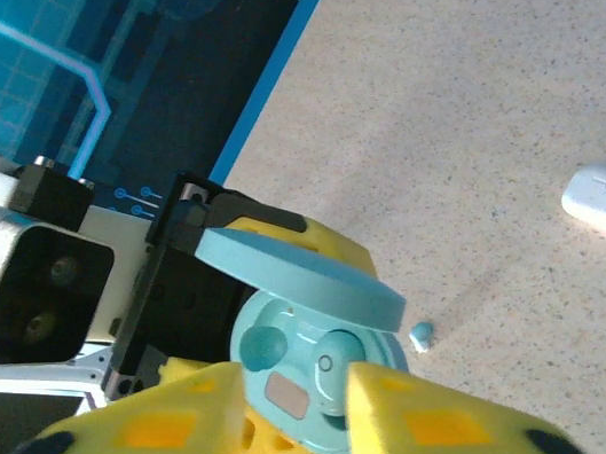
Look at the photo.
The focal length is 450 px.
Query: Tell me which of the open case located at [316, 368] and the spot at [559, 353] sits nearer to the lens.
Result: The open case located at [316, 368]
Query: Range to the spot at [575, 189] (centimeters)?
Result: 36.0 cm
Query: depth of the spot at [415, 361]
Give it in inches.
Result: 17.0 in
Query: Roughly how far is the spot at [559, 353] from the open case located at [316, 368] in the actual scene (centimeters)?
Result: 30.6 cm
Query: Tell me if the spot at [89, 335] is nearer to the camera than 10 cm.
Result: Nope
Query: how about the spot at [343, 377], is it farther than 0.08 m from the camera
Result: Yep
